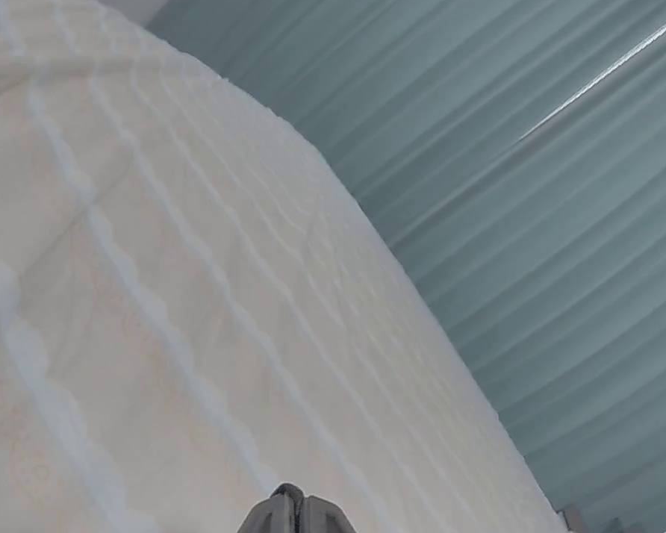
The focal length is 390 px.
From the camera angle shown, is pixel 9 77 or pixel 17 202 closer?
pixel 17 202

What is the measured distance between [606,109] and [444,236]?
0.745 meters

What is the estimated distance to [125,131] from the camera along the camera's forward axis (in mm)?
275

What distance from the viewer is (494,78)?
4.231ft

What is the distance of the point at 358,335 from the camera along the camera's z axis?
429 millimetres

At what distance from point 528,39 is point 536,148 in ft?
1.349

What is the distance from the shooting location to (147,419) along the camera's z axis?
0.144 m

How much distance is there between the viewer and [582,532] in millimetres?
1186

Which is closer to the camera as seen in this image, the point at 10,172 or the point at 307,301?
the point at 10,172

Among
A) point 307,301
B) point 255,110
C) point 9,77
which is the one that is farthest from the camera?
point 255,110

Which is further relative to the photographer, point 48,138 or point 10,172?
point 48,138

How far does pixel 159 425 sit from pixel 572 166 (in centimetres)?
146.4

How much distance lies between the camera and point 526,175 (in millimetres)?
1275

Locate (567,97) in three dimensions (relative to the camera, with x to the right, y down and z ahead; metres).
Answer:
(0.822, -0.601, 1.215)

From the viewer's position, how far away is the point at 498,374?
1.327 m

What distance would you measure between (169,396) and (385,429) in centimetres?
23.0

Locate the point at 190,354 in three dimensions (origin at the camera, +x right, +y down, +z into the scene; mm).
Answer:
(-75, 46, 191)

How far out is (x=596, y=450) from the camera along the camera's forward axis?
1.227m

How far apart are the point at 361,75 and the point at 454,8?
44.2cm

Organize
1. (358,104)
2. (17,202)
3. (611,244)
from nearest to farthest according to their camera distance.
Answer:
(17,202)
(611,244)
(358,104)

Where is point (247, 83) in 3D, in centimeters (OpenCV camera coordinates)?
(-35.6, -80.2, 158.8)

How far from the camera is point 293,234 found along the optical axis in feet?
1.503

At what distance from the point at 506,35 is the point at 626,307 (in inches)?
41.08
